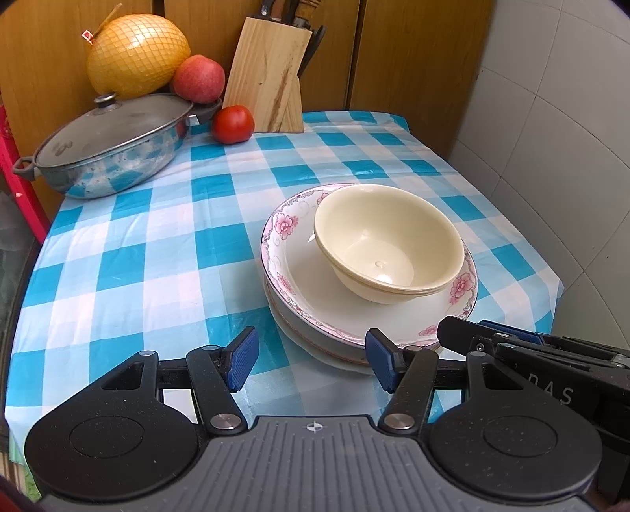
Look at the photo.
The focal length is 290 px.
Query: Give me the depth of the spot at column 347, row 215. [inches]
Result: 9.4 in from the camera.
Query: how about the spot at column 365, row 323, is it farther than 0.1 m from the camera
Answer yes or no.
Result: Yes.
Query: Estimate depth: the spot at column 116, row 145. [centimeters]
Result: 26.3 cm or so.
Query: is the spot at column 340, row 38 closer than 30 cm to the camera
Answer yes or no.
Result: No.
